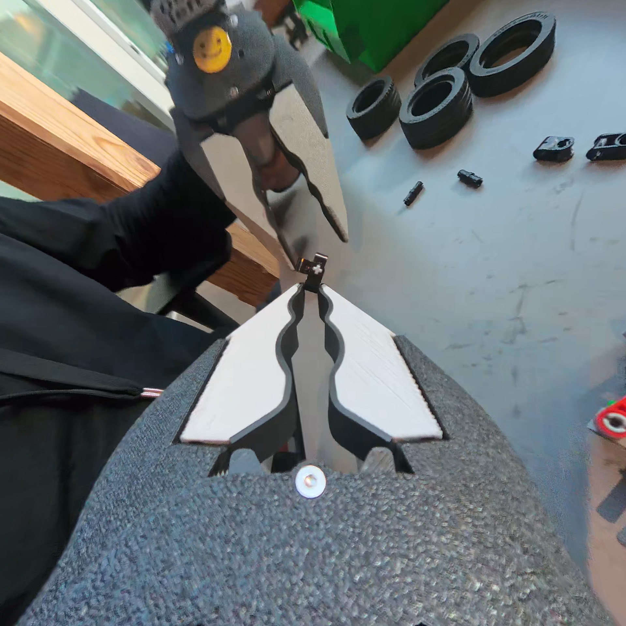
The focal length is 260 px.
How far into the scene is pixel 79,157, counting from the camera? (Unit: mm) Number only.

567

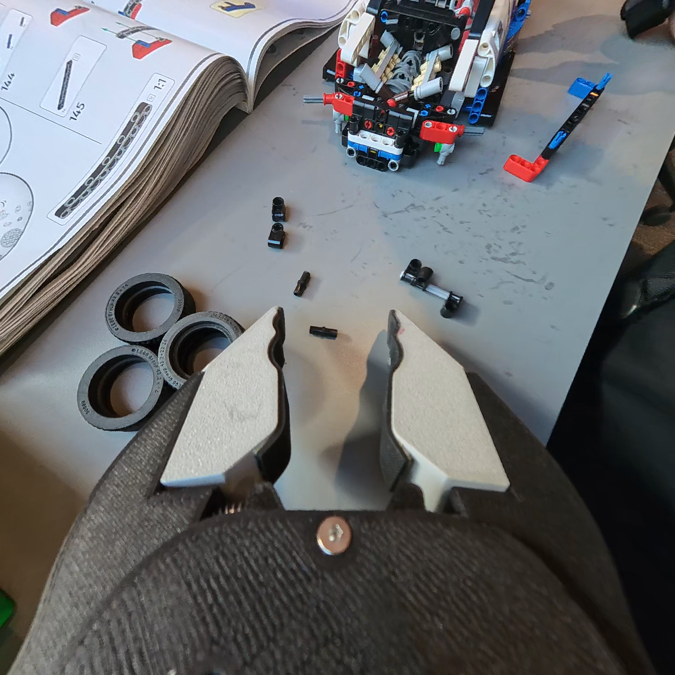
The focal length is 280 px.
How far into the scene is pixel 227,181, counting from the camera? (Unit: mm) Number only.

201

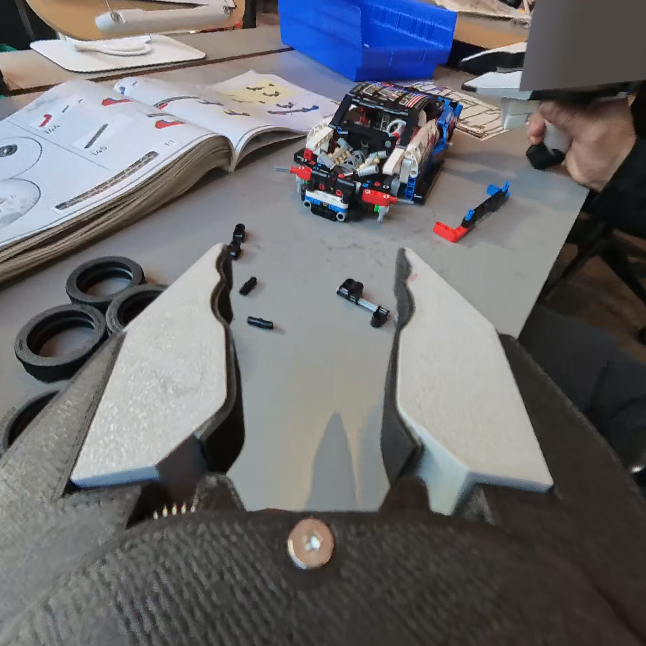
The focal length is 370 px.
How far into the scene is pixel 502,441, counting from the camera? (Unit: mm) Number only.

70

